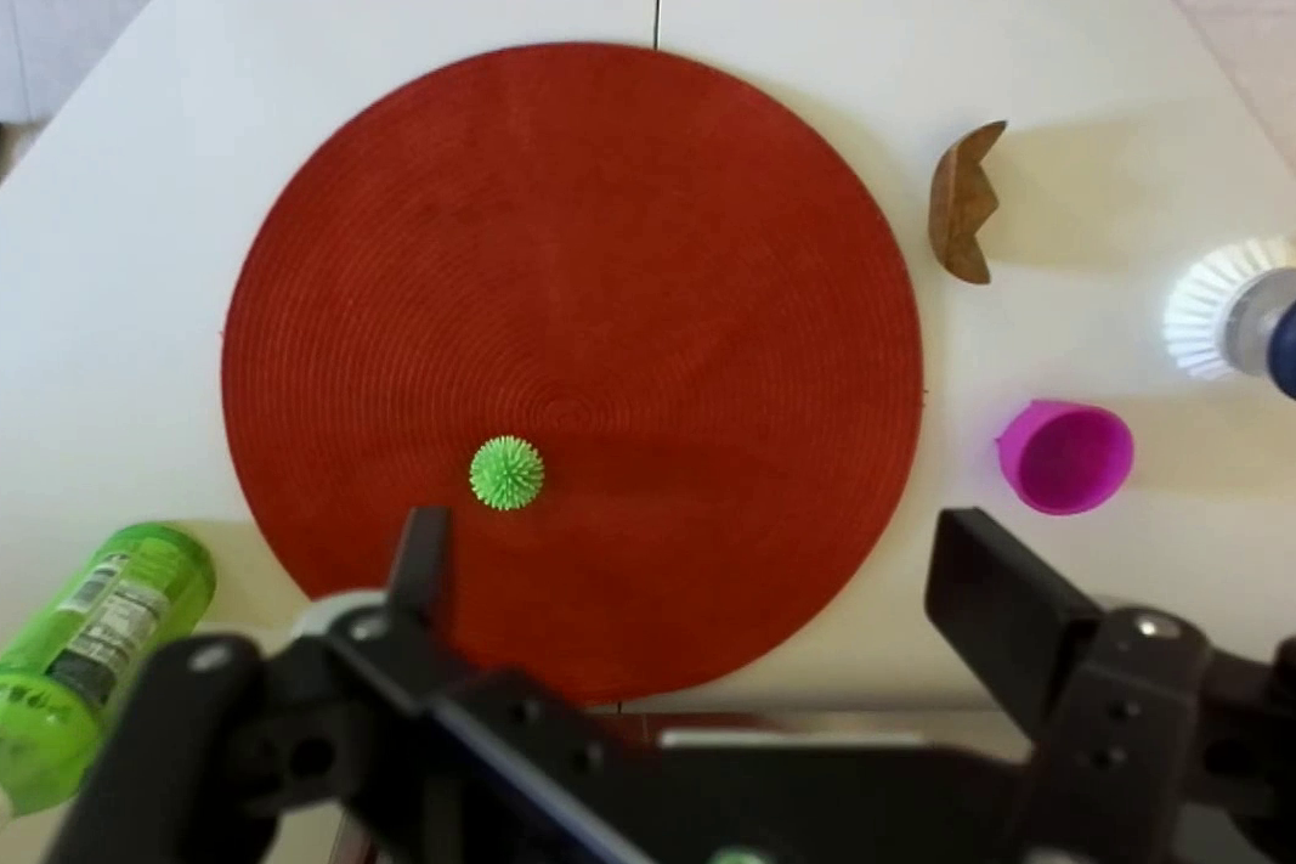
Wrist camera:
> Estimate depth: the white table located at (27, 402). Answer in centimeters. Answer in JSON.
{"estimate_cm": 49.1}
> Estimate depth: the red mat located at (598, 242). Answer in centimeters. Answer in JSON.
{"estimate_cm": 45.0}
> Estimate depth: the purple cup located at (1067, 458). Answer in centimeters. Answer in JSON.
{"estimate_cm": 46.5}
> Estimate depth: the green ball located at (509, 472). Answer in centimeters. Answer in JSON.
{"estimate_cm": 45.4}
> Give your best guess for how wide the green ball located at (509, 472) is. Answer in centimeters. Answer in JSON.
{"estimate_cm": 3.9}
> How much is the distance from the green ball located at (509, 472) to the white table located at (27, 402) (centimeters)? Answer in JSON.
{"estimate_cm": 27.1}
